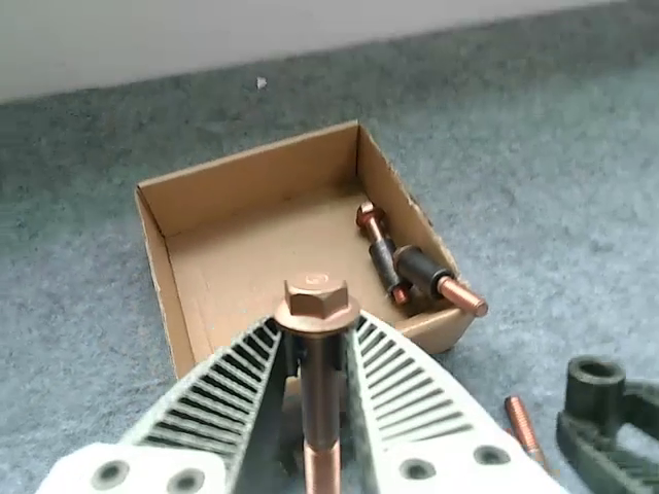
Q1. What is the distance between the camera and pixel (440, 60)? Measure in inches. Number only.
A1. 16.9

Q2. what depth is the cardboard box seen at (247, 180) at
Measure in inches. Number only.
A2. 12.2

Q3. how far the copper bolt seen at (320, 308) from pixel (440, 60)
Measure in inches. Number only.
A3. 15.1

